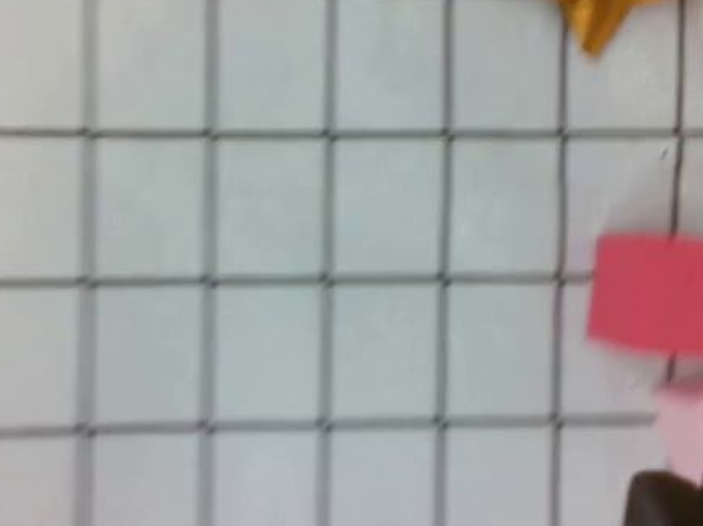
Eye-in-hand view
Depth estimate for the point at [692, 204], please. 34.8 centimetres
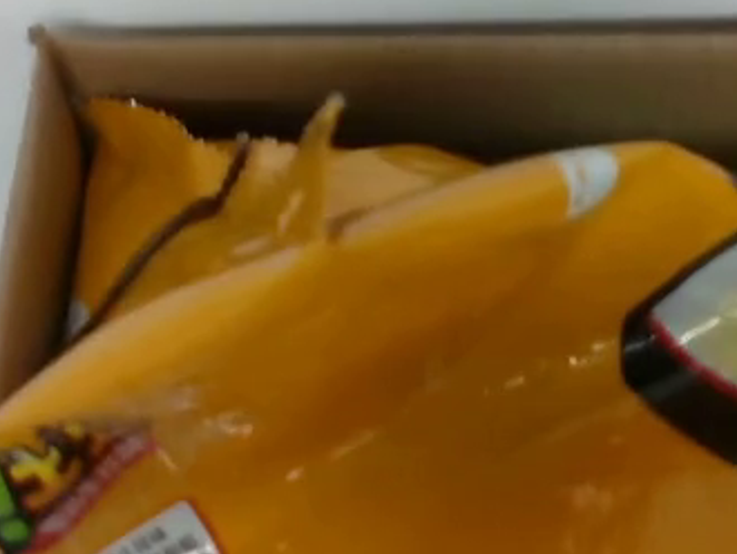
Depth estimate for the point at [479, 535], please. 17.0 centimetres
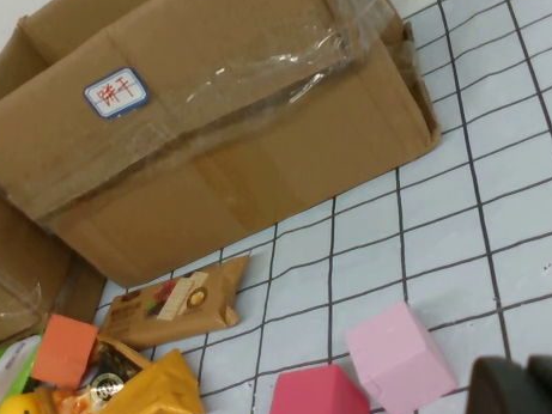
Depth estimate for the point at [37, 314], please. 53.4 centimetres
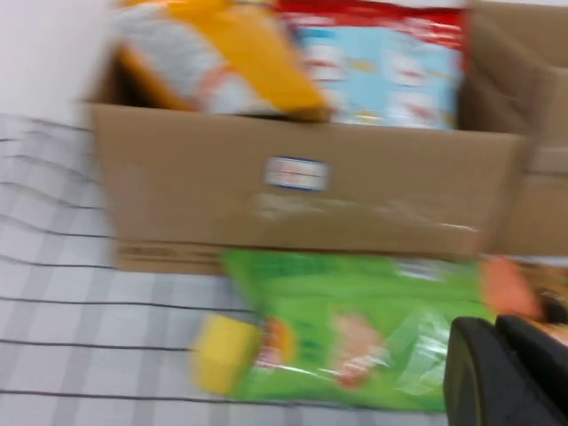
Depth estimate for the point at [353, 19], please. 42.7 centimetres
